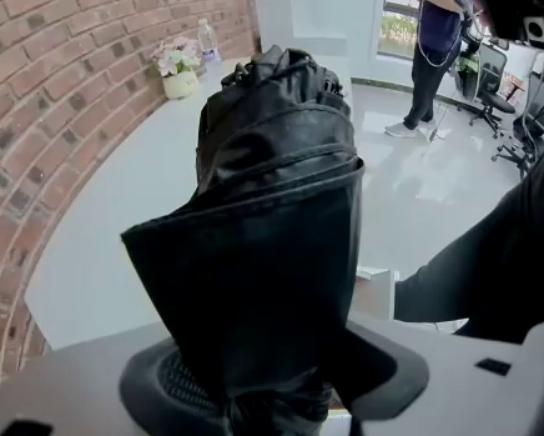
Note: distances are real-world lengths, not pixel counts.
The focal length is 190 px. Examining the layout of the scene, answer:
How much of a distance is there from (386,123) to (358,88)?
90.9 centimetres

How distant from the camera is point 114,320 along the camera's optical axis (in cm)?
19.2

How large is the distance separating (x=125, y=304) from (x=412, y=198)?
160.7 centimetres

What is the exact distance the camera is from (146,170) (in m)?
0.35

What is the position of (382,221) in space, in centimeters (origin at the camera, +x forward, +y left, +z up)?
(112.3, -72.2, -2.3)

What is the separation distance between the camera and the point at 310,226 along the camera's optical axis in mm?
61

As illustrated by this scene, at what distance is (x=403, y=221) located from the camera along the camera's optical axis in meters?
1.11

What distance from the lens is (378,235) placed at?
1.08m

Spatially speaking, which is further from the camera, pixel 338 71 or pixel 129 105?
pixel 338 71

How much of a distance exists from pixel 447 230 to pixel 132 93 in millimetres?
1818

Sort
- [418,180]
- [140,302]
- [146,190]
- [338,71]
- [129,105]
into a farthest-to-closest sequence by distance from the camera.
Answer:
[418,180] → [338,71] → [129,105] → [146,190] → [140,302]

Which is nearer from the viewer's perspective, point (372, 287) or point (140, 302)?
point (140, 302)

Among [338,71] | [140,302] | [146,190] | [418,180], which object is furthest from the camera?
[418,180]

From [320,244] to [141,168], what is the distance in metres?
0.44

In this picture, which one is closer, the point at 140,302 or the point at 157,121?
the point at 140,302

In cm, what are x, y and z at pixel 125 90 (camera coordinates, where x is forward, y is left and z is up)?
(41.7, 43.6, 37.7)

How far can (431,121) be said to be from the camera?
1550 millimetres

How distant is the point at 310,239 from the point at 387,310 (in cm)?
36.6

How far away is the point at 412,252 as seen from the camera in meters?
0.99

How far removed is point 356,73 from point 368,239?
95.87 inches

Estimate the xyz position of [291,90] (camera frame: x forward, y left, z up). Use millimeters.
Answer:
(70, -8, 53)

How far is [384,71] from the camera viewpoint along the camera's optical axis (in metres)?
1.97

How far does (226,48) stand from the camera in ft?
2.80
